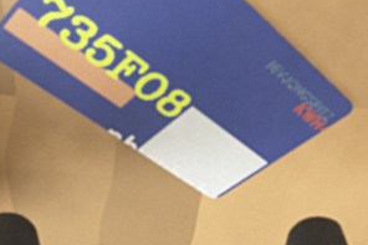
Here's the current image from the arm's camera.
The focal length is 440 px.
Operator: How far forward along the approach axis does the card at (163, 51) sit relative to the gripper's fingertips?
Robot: 2.5 centimetres
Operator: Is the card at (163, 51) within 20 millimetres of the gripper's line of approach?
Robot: No
